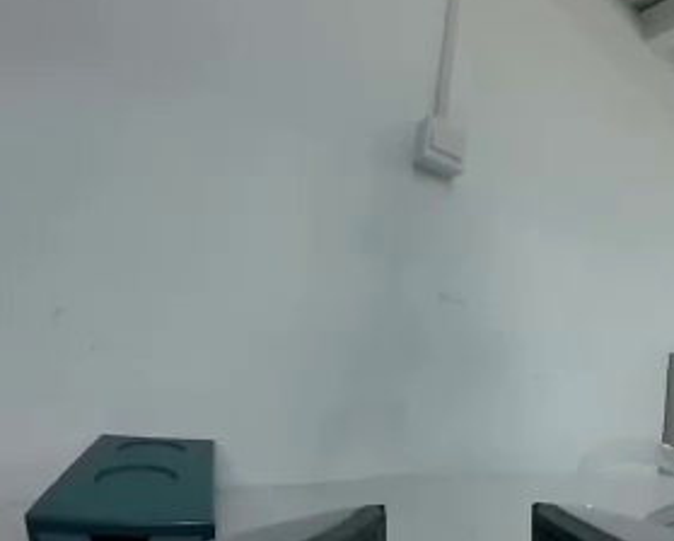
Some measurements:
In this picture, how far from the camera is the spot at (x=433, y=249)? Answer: approx. 62.5 centimetres
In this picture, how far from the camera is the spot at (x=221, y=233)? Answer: approx. 52.8 centimetres
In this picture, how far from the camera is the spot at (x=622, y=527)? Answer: approx. 5.4 centimetres
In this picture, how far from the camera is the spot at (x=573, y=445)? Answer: approx. 66.2 centimetres
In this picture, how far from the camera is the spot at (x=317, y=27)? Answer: approx. 62.3 centimetres
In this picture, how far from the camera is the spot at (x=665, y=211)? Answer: approx. 96.1 centimetres
